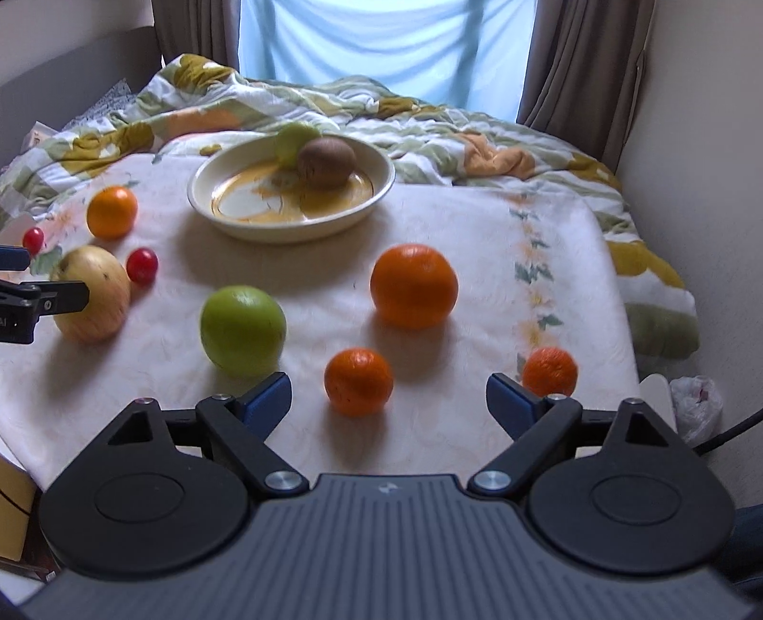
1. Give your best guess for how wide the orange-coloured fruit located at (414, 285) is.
56 millimeters
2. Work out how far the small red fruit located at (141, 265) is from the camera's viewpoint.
231 millimeters
